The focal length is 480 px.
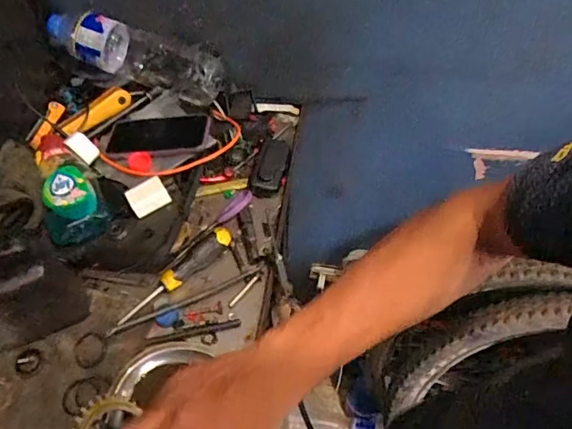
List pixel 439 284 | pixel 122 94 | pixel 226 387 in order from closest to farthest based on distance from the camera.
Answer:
pixel 226 387
pixel 439 284
pixel 122 94

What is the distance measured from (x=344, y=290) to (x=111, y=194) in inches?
14.75

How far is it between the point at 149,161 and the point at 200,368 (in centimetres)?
36.8

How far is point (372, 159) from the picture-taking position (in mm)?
978

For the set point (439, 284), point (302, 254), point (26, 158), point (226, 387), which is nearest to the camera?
point (226, 387)

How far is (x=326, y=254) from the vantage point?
1223mm

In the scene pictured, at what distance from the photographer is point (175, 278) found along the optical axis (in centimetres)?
63.3

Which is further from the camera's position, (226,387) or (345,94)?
(345,94)

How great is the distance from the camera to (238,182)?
750mm

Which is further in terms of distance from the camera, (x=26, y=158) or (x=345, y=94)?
(x=345, y=94)

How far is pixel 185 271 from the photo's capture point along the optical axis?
637mm

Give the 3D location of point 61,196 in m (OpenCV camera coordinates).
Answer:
(-0.281, -0.022, 0.599)

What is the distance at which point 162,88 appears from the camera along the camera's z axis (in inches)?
29.60

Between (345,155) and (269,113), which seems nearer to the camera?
(269,113)

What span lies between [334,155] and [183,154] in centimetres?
38.8

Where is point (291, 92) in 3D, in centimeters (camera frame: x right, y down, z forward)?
(1.1, -21.8, 85.2)

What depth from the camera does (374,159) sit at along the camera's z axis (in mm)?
982

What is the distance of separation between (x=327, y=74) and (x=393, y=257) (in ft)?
1.525

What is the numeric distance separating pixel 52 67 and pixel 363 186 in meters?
0.637

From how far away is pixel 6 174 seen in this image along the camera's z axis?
1.949 feet

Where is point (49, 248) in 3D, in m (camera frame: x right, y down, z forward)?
(-0.302, 0.043, 0.611)

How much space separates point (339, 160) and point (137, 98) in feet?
1.387

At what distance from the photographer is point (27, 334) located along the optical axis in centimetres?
59.0
